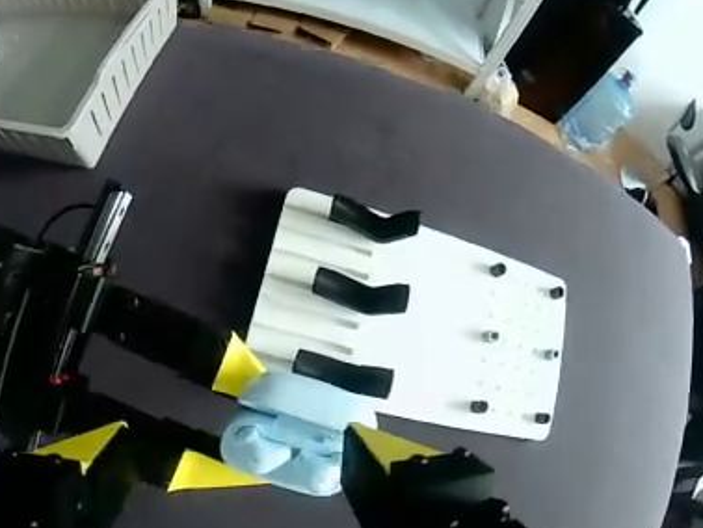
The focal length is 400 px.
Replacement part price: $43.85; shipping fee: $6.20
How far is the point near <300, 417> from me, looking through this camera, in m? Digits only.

0.117

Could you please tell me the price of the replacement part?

The replacement part costs $43.85.

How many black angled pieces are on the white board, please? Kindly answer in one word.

Three

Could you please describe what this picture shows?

A robot's yellow-tipped grippers are around a light blue earbud case on a dark table, beside a white board with black angled pieces and small pegs, with a pale bin in the corner.

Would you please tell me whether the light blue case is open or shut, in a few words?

It is open.

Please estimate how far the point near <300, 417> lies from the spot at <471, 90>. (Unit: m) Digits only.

1.613

